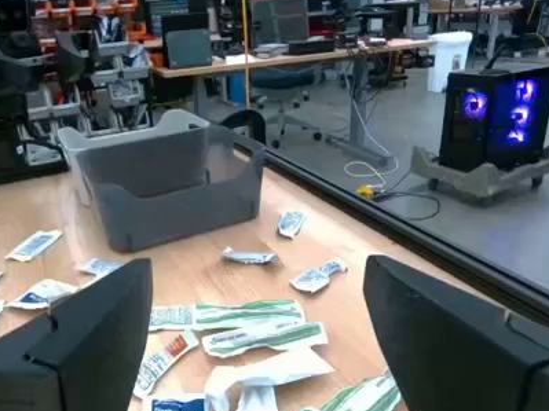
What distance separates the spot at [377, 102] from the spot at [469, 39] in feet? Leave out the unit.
2.8
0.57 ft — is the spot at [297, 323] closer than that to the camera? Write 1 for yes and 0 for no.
0
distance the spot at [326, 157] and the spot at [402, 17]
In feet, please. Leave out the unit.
5.8
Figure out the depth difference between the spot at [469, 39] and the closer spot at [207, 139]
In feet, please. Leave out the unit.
10.7
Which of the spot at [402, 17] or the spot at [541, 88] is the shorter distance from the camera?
spot at [541, 88]
